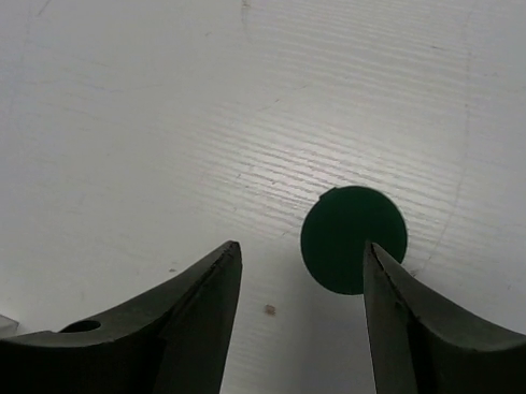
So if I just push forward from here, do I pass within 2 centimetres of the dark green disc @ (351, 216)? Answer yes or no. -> no
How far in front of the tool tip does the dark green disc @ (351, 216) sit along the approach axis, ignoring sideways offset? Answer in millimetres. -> 48
